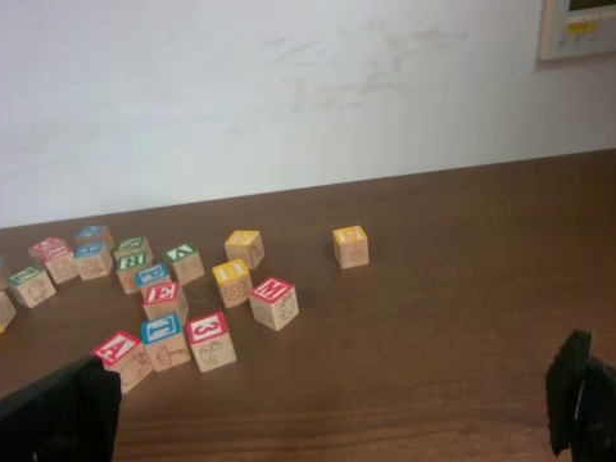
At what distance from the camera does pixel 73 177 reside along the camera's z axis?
61.2 cm

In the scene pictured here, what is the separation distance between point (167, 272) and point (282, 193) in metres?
0.255

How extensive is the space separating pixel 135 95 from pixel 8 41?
160 mm

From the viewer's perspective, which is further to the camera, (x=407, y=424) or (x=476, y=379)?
(x=476, y=379)

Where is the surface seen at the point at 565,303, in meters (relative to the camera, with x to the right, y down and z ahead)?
(0.218, 0.061, 0.348)

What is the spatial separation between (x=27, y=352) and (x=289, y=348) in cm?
24.7

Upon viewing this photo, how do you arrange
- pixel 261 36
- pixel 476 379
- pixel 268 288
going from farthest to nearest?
pixel 261 36, pixel 268 288, pixel 476 379

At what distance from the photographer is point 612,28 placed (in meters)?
0.526

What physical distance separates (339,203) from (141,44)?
0.326 m

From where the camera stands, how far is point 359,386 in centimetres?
30.1

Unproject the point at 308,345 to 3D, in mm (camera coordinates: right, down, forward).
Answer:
(1, 95, 344)

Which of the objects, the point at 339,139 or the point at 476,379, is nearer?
the point at 476,379

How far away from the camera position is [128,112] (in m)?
0.568

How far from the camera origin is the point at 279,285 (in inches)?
14.54

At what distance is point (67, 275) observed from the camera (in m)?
0.481

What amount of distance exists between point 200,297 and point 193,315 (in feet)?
0.094

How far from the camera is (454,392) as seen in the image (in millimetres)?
287

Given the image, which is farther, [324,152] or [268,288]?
[324,152]

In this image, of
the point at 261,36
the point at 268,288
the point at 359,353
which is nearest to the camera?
the point at 359,353

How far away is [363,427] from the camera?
27.3 cm

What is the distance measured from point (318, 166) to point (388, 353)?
352mm

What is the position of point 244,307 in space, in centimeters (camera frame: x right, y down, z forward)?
(-6.1, 7.3, 40.0)

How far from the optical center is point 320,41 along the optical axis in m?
0.532
